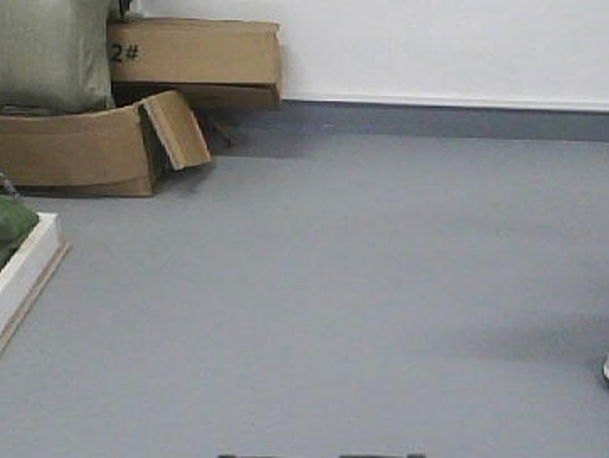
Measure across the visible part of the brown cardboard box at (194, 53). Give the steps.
Real size ≈ 24.2 cm
Endpoints: (193, 105), (195, 20)
Size in the image = √((195 - 193)² + (105 - 20)²) = 85 px
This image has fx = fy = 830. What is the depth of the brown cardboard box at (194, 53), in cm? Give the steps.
Depth = focal length × real size / size in the image = 830 × 24.2 / 85 = 236.3 cm
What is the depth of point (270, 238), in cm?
214.7
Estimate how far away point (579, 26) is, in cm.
255.5
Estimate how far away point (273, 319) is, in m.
1.82
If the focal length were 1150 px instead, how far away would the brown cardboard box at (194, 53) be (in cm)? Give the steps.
Depth = focal length × real size / size in the image = 1150 × 24.2 / 85 = 327.4 cm
